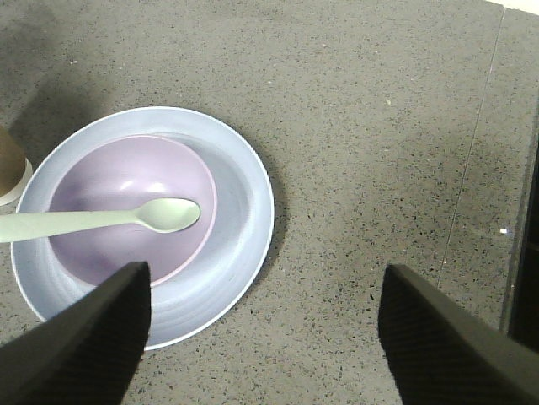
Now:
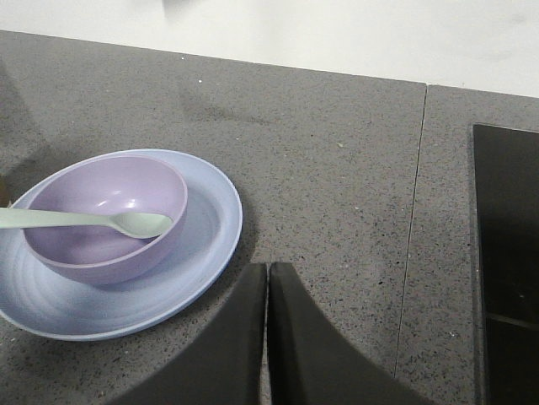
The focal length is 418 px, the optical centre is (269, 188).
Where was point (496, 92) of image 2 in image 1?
out of view
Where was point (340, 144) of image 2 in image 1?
[388, 100]
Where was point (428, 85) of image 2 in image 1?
[505, 9]
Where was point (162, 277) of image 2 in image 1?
[192, 272]
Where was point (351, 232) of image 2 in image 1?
[388, 228]
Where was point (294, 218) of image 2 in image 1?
[327, 204]
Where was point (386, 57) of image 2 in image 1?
out of view
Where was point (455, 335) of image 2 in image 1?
hidden
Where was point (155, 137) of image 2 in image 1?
[175, 72]
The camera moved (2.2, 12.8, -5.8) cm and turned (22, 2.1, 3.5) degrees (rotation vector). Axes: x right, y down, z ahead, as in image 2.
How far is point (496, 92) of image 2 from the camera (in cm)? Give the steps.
In image 1: out of view, so can't triangulate
Depth: about 60.1 cm
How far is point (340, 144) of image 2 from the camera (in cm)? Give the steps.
In image 1: (388, 100)
Lens distortion: small
Without the rotation = (388, 100) rotated by (-22, -2.1, -3.5) degrees = (370, 256)
Disparity in y = 256 - 144 = 112 px
Pixels from centre = 256 - 188 = 68 px
Depth = (focal length * move down - pixels from centre * move ahead) / disparity = (418 * 12.8 - 68 * (-5.8)) / 112 = (5350.4 - (-394.4)) / 112 = 5744.8 / 112 = 51.3 cm
